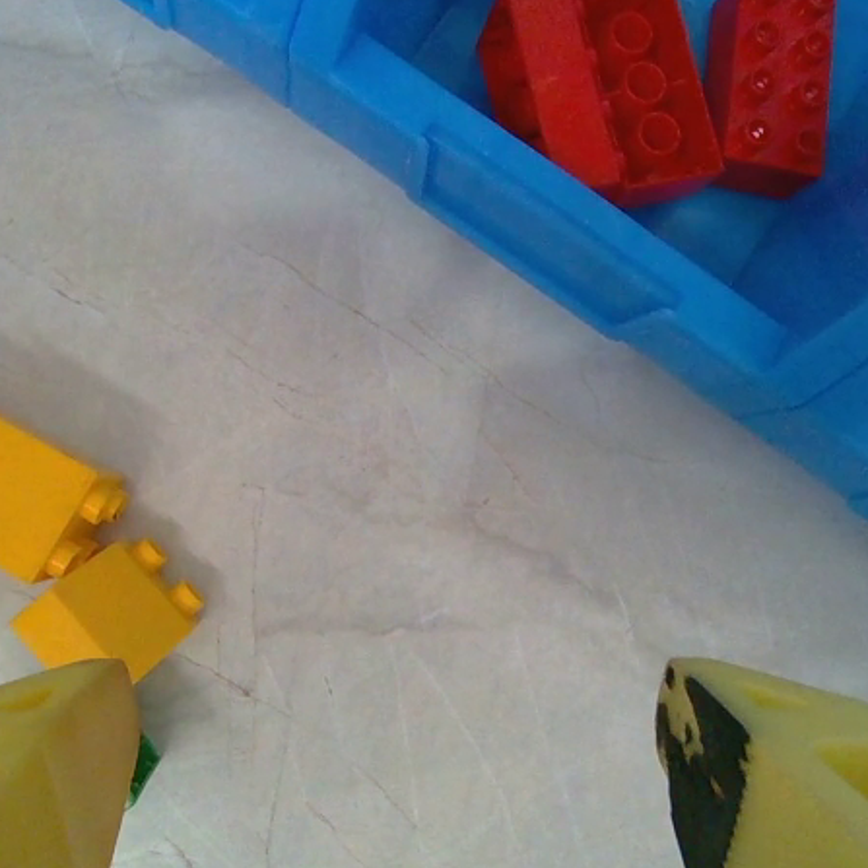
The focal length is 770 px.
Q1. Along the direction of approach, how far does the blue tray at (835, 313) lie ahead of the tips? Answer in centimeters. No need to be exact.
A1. 9 centimeters

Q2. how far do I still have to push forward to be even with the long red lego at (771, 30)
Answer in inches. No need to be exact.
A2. 8 inches

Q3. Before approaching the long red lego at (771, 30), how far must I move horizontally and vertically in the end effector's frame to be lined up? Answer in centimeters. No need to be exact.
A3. 12 centimeters to the right and 8 centimeters up

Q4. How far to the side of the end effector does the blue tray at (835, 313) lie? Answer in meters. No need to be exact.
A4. 0.10 meters to the right

